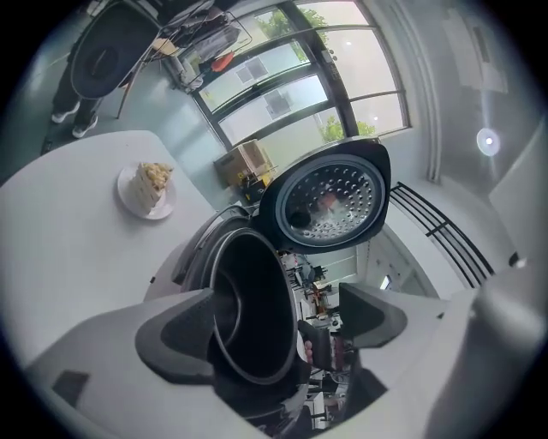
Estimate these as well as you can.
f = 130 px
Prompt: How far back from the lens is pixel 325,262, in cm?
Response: Maybe 463.5 centimeters.

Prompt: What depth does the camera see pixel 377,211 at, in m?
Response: It's 0.243 meters away.

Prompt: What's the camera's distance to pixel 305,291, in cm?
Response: I'd estimate 481.4 centimeters.

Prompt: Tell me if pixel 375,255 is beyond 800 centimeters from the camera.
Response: No

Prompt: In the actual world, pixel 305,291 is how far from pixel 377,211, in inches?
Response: It comes to 214.5 inches.

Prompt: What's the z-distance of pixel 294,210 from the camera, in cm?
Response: Roughly 26.3 centimeters from the viewpoint.

